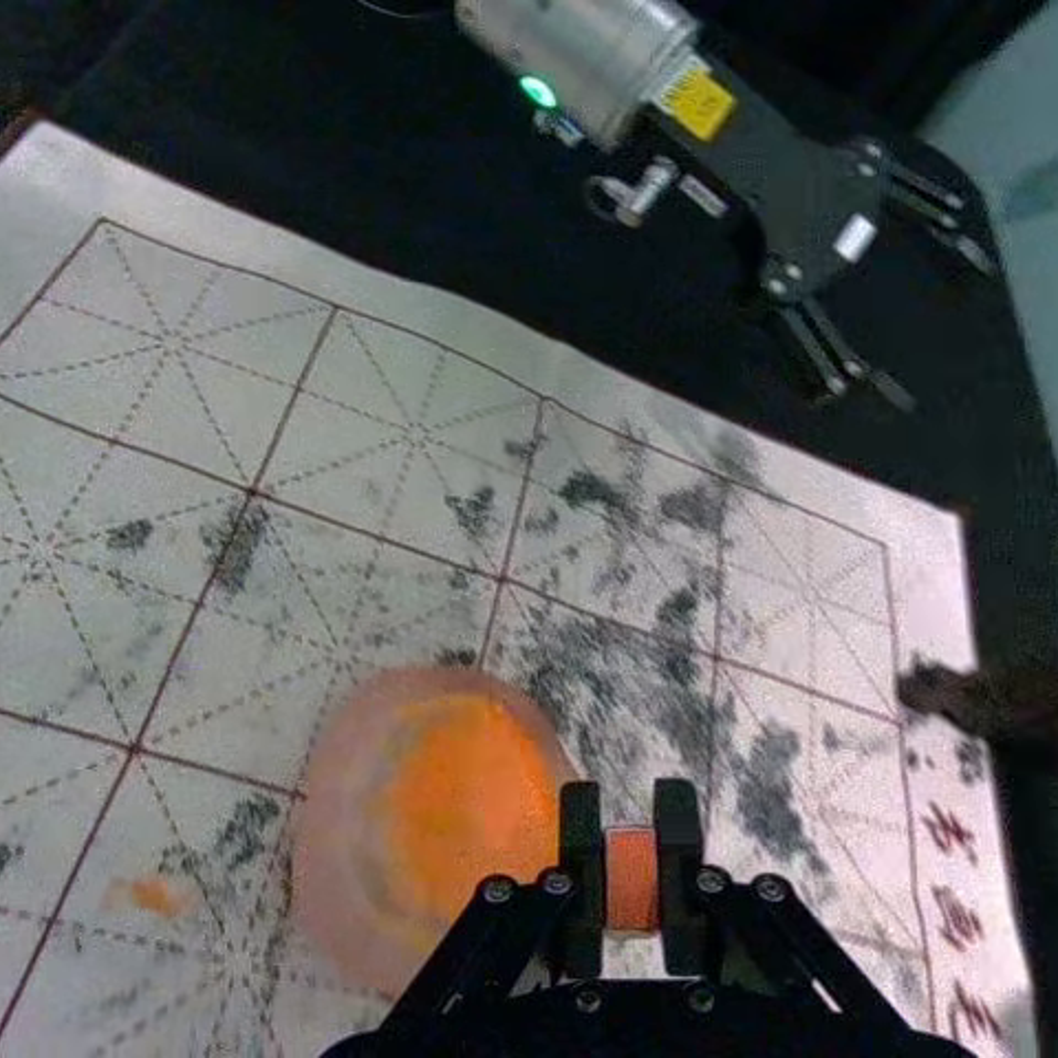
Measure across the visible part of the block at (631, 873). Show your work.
Real span ~ 1.7 cm
Endpoints: (631, 827), (631, 933)
Apparent span = 933 - 827 = 106 px
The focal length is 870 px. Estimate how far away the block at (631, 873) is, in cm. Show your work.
Depth = focal length * real span / apparent span = 870 * 1.7 / 106 = 14.0 cm
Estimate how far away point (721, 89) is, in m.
0.322
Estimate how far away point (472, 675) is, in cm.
30.4
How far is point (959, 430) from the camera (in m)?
0.540
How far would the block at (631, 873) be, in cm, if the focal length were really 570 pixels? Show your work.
Depth = focal length * real span / apparent span = 570 * 1.7 / 106 = 9.1 cm
